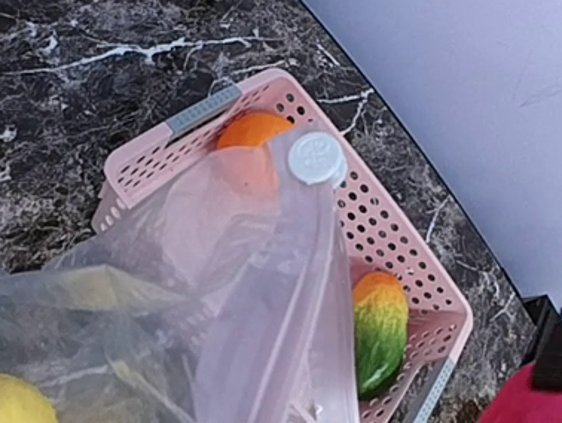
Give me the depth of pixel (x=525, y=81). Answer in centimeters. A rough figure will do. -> ~60cm
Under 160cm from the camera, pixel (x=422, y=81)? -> yes
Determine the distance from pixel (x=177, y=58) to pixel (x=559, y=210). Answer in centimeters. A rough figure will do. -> ~54cm
